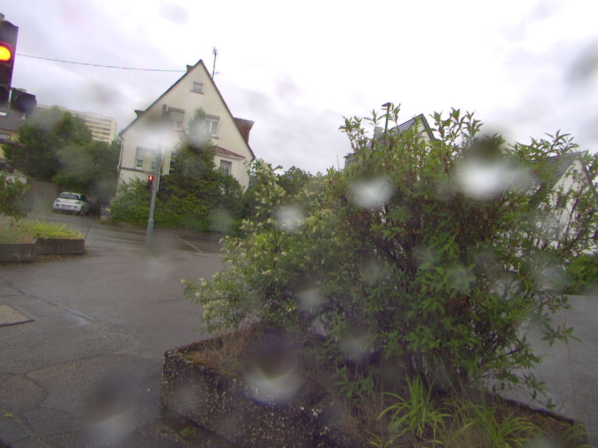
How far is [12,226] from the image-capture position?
307 inches

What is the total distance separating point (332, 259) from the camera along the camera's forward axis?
289 cm

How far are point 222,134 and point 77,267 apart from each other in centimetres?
2159

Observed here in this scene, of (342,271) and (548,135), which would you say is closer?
(548,135)

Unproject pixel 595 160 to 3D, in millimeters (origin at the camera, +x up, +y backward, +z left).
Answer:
(314, -1989, -1517)

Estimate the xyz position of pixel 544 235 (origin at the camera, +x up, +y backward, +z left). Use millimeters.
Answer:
(-66, -2423, -1517)

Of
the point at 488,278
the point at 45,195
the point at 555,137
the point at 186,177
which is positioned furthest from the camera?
the point at 45,195

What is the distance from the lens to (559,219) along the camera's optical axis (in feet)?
7.62

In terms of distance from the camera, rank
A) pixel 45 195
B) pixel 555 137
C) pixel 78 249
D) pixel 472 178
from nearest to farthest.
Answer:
pixel 472 178
pixel 555 137
pixel 78 249
pixel 45 195

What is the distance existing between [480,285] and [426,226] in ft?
1.69

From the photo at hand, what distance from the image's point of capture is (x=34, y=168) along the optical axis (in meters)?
38.3

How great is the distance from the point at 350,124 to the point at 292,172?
3904cm

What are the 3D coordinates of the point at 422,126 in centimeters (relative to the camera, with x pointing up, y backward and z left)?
(57, -241, -75)

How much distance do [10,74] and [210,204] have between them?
19.9 meters

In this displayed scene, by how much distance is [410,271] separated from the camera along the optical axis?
2.41 m

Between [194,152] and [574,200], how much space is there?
25546 millimetres

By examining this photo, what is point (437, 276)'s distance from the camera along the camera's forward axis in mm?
1966

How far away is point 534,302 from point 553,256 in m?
0.44

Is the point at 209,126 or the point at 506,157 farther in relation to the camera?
the point at 209,126

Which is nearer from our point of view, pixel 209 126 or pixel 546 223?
pixel 546 223

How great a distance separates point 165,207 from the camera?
24574 millimetres

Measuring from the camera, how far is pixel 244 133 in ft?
96.3

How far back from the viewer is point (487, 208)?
1864mm
